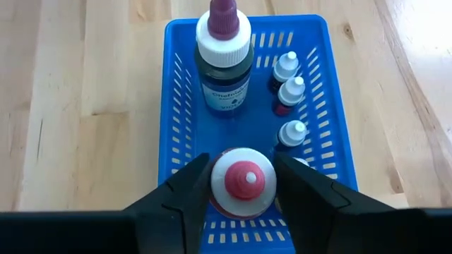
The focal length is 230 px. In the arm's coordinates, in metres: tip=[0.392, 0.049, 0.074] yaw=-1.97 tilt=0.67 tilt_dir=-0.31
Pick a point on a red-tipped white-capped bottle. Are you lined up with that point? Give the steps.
Red-tipped white-capped bottle: pixel (244, 176)
Where the gripper would land if lowered vertically: (247, 165)
Offset right in the image ≈ -0.003 m
Offset up in the image ≈ -0.007 m
Image right, in the arm's axes = (cos(yaw), sin(yaw)) = (cos(-1.97), sin(-1.97)) = (-0.389, -0.921)
Image up, in the arm's axes = (-sin(yaw), cos(yaw)) = (0.921, -0.389)
Move = offset right × image right + offset up × image up = -0.003 × (-0.389, -0.921) + (-0.007) × (0.921, -0.389) = (-0.005, 0.005) m
Goal = tip + move = (0.392, 0.049) + (-0.005, 0.005) = (0.387, 0.054) m
Length of the move = √((-0.005)² + 0.005²) = 0.007 m
Lined up (within 0.02 m)? 0.007 < 0.02, so yes
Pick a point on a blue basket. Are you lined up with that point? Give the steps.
Blue basket: pixel (196, 133)
Where the gripper would land if lowered vertically: (247, 165)
Offset right in the image ≈ -0.040 m
Offset up in the image ≈ 0.038 m
Image right, in the arm's axes = (cos(yaw), sin(yaw)) = (cos(-1.97), sin(-1.97)) = (-0.389, -0.921)
Image up, in the arm's axes = (-sin(yaw), cos(yaw)) = (0.921, -0.389)
Move = offset right × image right + offset up × image up = -0.040 × (-0.389, -0.921) + 0.038 × (0.921, -0.389) = (0.051, 0.022) m
Goal = tip + move = (0.392, 0.049) + (0.051, 0.022) = (0.443, 0.071) m
Length of the move = √(0.051² + 0.022²) = 0.056 m
Lined up (within 0.02 m)? 0.056 ≥ 0.02, so no
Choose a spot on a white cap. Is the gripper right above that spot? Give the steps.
White cap: pixel (291, 91)
Where the gripper would land if lowered vertically: (247, 165)
Offset right in the image ≈ 0.033 m
Offset up in the image ≈ 0.057 m
Image right, in the arm's axes = (cos(yaw), sin(yaw)) = (cos(-1.97), sin(-1.97)) = (-0.389, -0.921)
Image up, in the arm's axes = (-sin(yaw), cos(yaw)) = (0.921, -0.389)
Move = offset right × image right + offset up × image up = 0.033 × (-0.389, -0.921) + 0.057 × (0.921, -0.389) = (0.040, -0.053) m
Goal = tip + move = (0.392, 0.049) + (0.040, -0.053) = (0.432, -0.004) m
Length of the move = √(0.040² + (-0.053)²) = 0.066 m
Lined up (within 0.02 m)? 0.066 ≥ 0.02, so no
